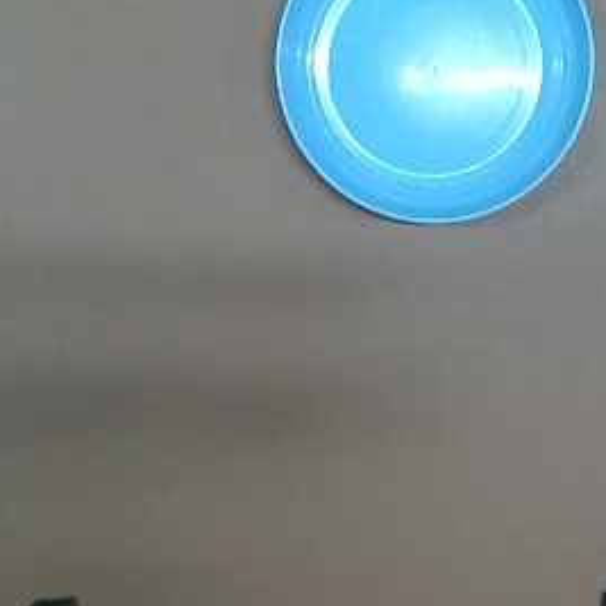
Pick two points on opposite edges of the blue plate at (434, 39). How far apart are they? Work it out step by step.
True size ≈ 19.7 cm
Edges: (275, 61), (593, 61)
Size in pixels = 593 - 275 = 318 px
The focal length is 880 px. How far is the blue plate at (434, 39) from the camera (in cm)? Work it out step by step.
Distance = focal length * true size / size in pixels = 880 * 19.7 / 318 = 54.5 cm
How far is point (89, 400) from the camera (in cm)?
60.0
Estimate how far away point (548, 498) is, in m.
0.604
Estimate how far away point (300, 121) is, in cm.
55.2
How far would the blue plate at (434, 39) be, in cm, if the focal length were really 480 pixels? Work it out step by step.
Distance = focal length * true size / size in pixels = 480 * 19.7 / 318 = 29.7 cm
